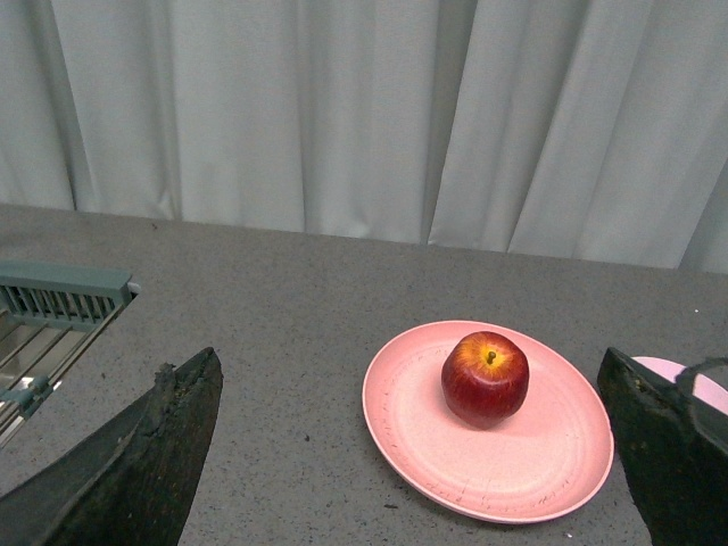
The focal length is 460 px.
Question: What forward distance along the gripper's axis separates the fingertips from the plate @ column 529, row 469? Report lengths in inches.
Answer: 7.1 in along the approach axis.

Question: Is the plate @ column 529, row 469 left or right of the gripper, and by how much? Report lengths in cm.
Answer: Roughly 13.6 cm right.

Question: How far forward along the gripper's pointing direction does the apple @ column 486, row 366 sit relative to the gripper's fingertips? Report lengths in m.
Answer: I'd say 0.228 m.

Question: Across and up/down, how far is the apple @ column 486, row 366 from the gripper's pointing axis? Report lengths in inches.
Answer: You'd move 3.9 in right and 7.8 in down.

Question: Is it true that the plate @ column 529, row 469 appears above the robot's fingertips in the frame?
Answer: No.

